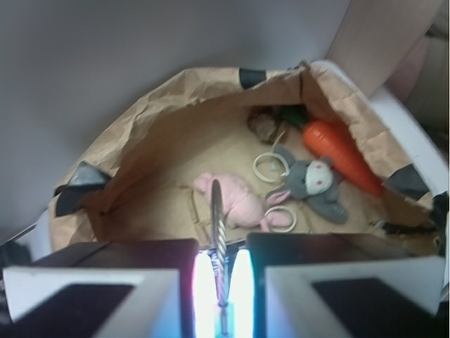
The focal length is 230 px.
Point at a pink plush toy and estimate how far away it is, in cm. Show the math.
Pixel: (242, 208)
Opposite edges: (227, 222), (251, 191)
Size in pixels = √((251 - 227)² + (222 - 191)²) = 39 px
Actual size ≈ 3.8 cm
Distance = focal length · actual size / size in pixels = 230 · 3.8 / 39 = 22.4 cm
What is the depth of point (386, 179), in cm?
14.4
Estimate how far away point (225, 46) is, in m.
0.201
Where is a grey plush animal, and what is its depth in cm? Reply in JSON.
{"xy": [314, 184], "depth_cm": 20.8}
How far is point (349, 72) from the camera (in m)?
0.269
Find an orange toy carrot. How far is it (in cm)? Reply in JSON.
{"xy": [322, 139], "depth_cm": 22.8}
